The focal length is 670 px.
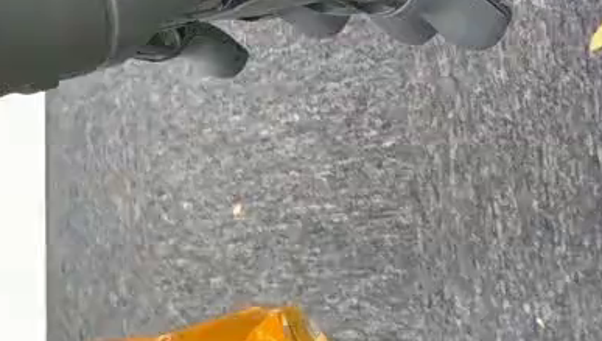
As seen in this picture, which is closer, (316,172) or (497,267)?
(497,267)

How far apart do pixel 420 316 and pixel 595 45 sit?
1.166ft

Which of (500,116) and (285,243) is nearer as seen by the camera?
(500,116)

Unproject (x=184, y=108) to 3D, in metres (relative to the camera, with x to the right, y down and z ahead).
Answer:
(-0.188, -0.100, 1.099)

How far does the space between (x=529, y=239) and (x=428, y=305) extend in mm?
147

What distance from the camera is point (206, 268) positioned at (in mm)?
1031

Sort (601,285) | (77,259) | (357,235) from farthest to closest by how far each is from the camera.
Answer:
(77,259) > (357,235) > (601,285)

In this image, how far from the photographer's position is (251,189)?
98.1 centimetres

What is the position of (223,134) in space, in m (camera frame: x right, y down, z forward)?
(-0.118, -0.054, 1.033)

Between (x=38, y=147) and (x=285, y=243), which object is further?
(x=38, y=147)

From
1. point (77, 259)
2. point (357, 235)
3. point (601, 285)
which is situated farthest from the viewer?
point (77, 259)

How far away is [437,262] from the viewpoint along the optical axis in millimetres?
768

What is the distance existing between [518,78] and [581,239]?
0.186m

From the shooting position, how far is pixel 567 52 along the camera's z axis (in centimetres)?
69.1

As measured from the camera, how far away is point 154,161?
3.734 feet

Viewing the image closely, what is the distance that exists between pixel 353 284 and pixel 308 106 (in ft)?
0.825

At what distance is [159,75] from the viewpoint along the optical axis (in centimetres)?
114.7

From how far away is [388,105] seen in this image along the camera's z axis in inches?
32.89

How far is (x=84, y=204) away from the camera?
4.151ft

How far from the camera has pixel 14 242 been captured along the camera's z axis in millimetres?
1324

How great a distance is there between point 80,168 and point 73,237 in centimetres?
13.1

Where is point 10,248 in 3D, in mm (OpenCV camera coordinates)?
(-566, 153, 1315)

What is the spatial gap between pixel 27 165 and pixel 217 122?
1.707 feet
